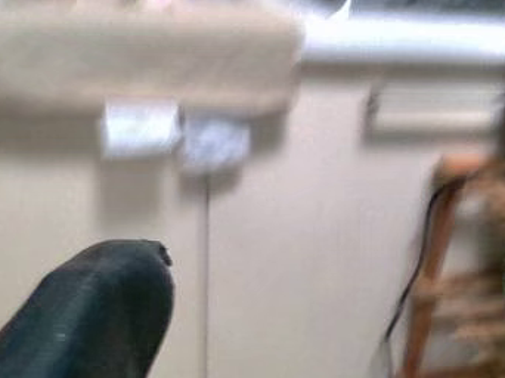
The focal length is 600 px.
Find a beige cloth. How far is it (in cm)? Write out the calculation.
Location: (34, 53)
Opposite edges: (129, 100), (131, 5)
Span in the image = sqrt((131 - 129)**2 + (100 - 5)**2) = 95 px
True span ~ 8.6 cm
Depth = focal length * true span / span in the image = 600 * 8.6 / 95 = 54.3 cm
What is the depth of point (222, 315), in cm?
74.2
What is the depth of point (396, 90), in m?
0.66
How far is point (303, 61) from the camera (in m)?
0.62
